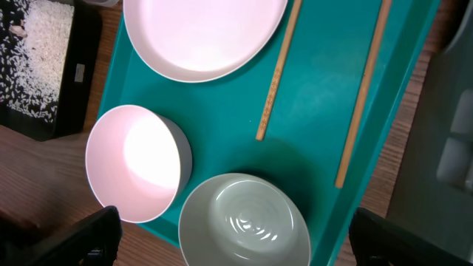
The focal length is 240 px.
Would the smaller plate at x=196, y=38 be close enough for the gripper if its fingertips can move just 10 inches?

Yes

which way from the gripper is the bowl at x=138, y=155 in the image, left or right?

Left

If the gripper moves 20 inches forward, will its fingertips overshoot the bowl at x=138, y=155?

Yes

